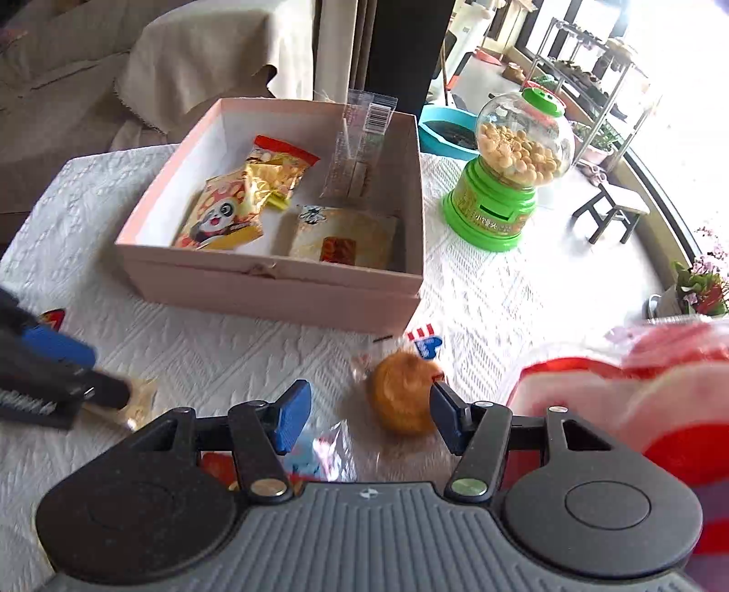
Looking through the camera, the spot at pixel (201, 181) is about 274 mm away.
The pink box seen at (273, 292) lies at a distance from the green candy dispenser seen at (505, 181) of about 203 mm.
The camera is separated from the spot at pixel (143, 109) by 441 mm.
The range from the camera to the green candy dispenser seen at (505, 181) is 252 mm.
A string stretched from the spot at pixel (143, 109) to the spot at pixel (436, 375) would measure 658 mm.
Straight-line distance, the spot at pixel (201, 181) to the spot at pixel (603, 369): 339 mm.
